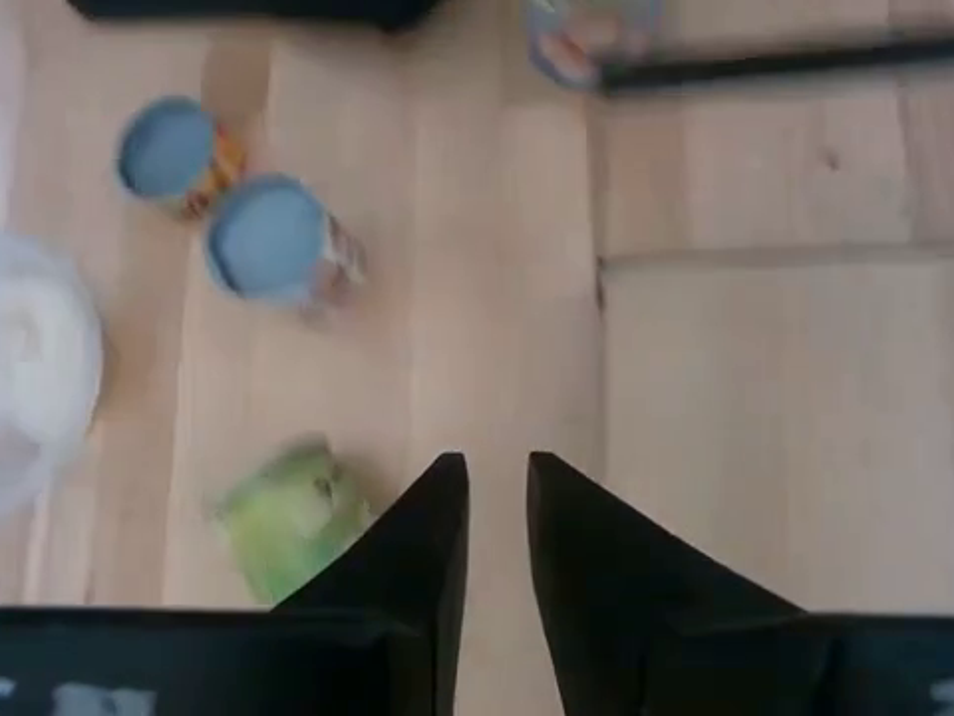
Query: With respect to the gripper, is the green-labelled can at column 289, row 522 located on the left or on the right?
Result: left
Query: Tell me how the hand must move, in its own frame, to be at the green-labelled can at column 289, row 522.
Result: left by 72 mm, then down by 101 mm, then forward by 138 mm
